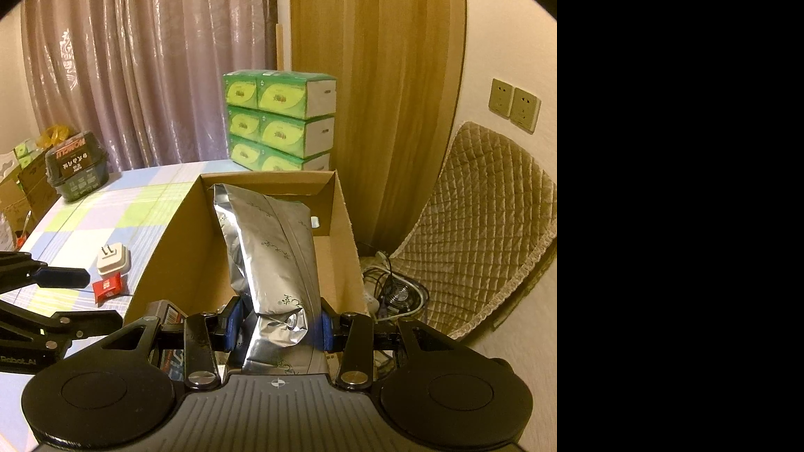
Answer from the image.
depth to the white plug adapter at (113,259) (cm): 39.6
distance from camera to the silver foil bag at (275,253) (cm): 11.4
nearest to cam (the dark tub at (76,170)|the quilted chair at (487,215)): quilted chair
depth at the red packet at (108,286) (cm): 36.4
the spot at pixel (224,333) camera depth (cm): 9.2
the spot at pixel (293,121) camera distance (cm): 45.6
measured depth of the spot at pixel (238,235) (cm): 11.4
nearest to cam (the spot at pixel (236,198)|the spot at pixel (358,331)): spot at pixel (358,331)
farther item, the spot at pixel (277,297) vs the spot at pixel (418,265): spot at pixel (418,265)
